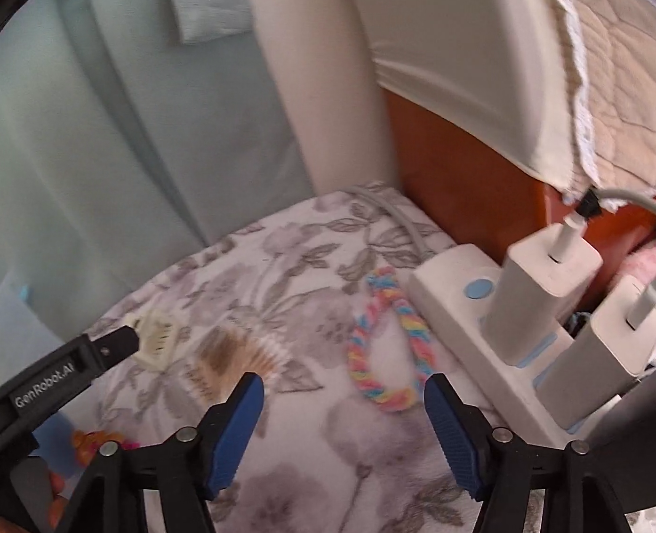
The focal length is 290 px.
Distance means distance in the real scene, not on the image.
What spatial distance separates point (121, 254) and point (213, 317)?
135 millimetres

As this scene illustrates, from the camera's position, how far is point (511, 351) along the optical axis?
10.1 centimetres

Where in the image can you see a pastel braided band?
[386, 340]

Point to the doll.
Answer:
(92, 443)

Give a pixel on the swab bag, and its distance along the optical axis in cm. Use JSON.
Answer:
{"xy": [237, 359], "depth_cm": 15.9}

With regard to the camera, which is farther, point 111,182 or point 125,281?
point 125,281

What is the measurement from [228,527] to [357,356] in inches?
5.24

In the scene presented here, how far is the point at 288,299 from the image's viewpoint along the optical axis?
215 mm

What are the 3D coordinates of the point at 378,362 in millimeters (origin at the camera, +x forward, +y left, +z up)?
(156, -29, -54)

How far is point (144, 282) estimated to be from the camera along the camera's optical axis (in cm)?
28.7

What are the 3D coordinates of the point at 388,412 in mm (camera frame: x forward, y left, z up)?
(134, -32, -75)

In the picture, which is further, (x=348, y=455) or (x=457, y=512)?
(x=348, y=455)

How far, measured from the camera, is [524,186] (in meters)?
0.109

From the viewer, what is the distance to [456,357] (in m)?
0.142

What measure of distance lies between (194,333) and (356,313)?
142 mm

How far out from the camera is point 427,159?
199 mm

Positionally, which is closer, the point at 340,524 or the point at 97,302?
the point at 340,524

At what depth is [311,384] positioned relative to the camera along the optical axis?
16.1 cm

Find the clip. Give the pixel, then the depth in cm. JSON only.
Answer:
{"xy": [160, 340], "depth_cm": 23.6}

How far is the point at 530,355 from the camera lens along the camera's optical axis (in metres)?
0.103

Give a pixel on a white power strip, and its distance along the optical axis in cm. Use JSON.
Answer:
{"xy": [477, 353], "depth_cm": 11.8}

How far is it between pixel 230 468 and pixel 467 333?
115 millimetres
